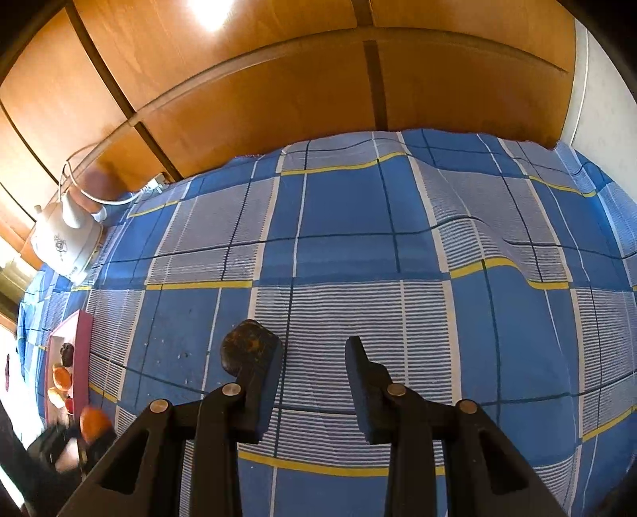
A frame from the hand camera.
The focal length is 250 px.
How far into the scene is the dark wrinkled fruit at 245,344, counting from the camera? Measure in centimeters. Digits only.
17.4
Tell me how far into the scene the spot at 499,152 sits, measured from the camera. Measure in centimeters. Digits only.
23.7
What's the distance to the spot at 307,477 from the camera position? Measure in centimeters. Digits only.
13.4
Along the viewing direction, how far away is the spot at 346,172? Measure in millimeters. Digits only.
272
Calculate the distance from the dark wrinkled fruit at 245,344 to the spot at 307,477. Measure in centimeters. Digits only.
11.3
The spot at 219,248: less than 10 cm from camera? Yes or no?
no
